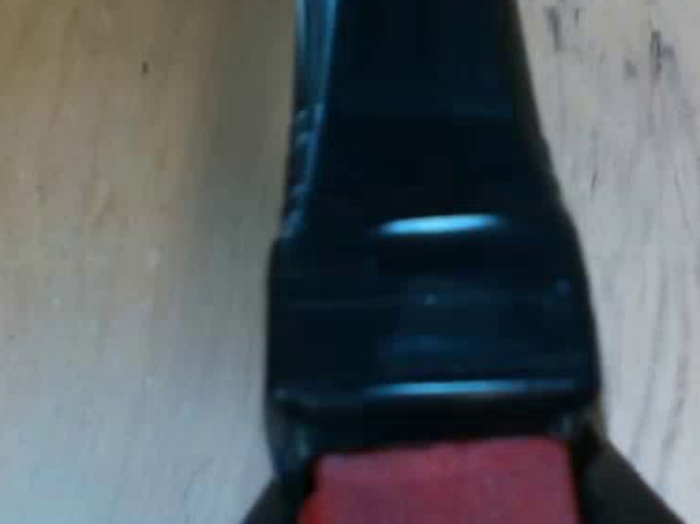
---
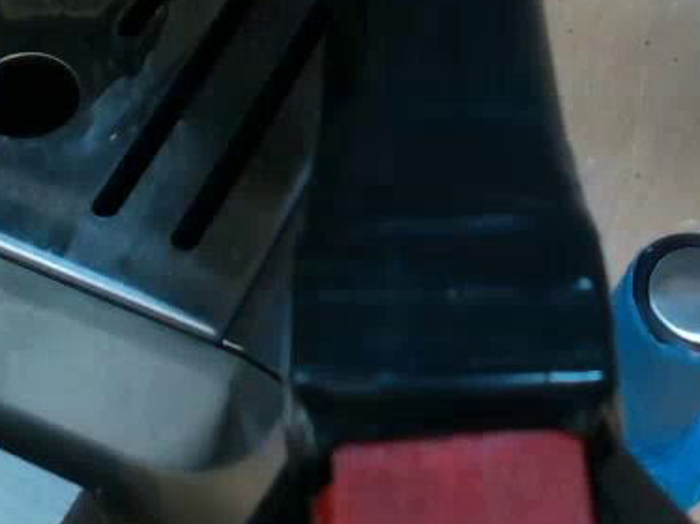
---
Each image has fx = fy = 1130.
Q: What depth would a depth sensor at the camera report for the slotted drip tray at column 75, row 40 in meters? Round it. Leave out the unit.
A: 0.22
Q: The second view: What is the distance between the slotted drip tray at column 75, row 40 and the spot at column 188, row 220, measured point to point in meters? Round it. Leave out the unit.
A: 0.05
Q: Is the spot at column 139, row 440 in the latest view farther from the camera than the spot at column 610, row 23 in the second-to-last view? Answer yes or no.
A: no
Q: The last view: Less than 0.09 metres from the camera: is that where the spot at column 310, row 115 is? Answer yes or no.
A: no
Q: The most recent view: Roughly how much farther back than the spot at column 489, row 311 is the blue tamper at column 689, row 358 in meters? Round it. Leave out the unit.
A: 0.09
